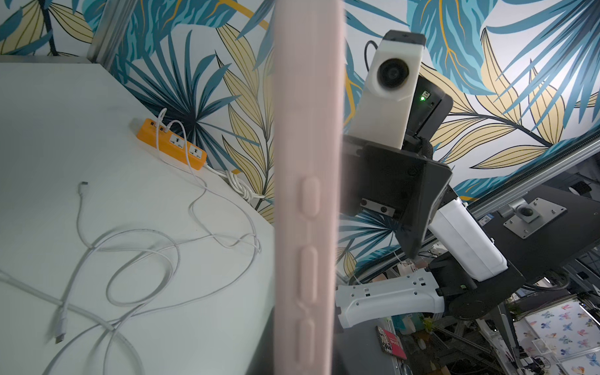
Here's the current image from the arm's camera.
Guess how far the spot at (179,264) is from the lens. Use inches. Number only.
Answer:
16.4
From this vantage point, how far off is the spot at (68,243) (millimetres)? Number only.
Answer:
314
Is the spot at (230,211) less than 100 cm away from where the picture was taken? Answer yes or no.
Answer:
yes
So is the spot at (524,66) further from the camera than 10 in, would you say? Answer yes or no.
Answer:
yes
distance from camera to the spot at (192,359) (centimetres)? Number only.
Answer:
34.6
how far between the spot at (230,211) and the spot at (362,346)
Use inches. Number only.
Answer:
21.9
